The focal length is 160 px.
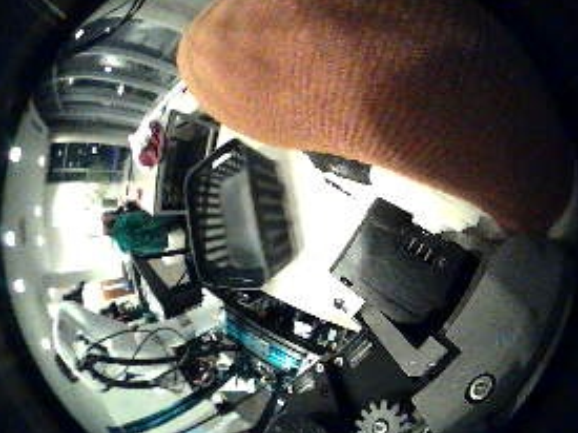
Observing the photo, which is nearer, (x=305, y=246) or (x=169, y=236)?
(x=305, y=246)

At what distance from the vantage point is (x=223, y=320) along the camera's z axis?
0.510 meters

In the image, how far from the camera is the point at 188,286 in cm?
135.7

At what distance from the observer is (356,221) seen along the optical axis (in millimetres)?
351

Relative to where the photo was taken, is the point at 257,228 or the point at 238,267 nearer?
the point at 257,228

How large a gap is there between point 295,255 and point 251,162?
0.879 feet

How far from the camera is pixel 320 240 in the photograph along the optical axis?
395mm

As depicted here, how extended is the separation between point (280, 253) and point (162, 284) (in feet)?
2.734

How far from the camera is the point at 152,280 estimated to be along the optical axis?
707 millimetres

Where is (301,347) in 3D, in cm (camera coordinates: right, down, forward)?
(3.5, 37.3, 36.2)

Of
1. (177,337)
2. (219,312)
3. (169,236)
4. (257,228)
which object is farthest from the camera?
(169,236)

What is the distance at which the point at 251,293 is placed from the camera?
55.0 centimetres

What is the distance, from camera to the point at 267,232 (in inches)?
13.86

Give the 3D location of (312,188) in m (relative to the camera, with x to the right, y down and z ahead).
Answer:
(0.060, -0.074, 0.406)

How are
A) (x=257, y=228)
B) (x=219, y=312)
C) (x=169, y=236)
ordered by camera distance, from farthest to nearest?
(x=169, y=236)
(x=219, y=312)
(x=257, y=228)

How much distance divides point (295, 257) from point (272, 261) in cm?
11.1

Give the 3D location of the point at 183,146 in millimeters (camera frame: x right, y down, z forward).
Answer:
(-1655, -1124, 2095)

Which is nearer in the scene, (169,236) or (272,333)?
(272,333)

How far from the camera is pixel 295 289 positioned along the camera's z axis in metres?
0.433

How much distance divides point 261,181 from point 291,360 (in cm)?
53.9

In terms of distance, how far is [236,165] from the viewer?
1.605 ft

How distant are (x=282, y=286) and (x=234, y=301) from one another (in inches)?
9.41

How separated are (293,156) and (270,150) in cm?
9.1
